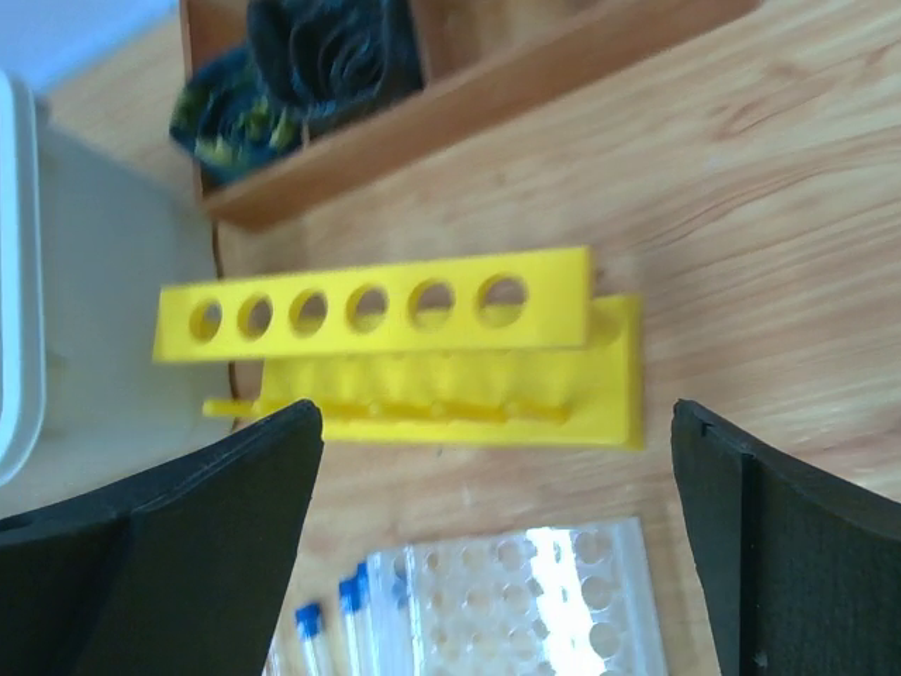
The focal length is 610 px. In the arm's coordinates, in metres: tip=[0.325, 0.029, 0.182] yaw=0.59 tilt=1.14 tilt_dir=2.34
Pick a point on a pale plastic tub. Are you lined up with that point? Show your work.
Pale plastic tub: pixel (62, 238)
Going straight down, the gripper lands at: (625, 448)
Offset right in the image ~ -0.241 m
Offset up in the image ~ 0.097 m
Image right, in the arm's axes = (cos(yaw), sin(yaw)) = (cos(0.59), sin(0.59)) = (0.831, 0.556)
Image up, in the arm's axes = (-sin(yaw), cos(yaw)) = (-0.556, 0.831)
Move = offset right * image right + offset up * image up = -0.241 * (0.831, 0.556) + 0.097 * (-0.556, 0.831) = (-0.254, -0.053) m
New position = tip + move = (0.325, 0.029) + (-0.254, -0.053) = (0.071, -0.024) m
Length of the move = sqrt((-0.254)**2 + (-0.053)**2) = 0.259 m
Lined up (within 0.02 m)? 0.259 >= 0.02, so no
